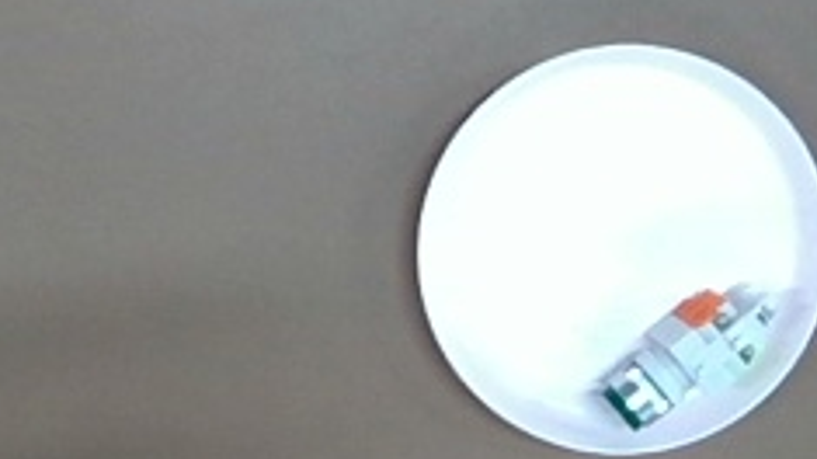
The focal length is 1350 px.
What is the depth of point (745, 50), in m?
0.613
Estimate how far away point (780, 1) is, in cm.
61.1
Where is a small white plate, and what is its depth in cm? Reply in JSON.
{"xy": [620, 182], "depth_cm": 61.4}
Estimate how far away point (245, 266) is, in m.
0.625
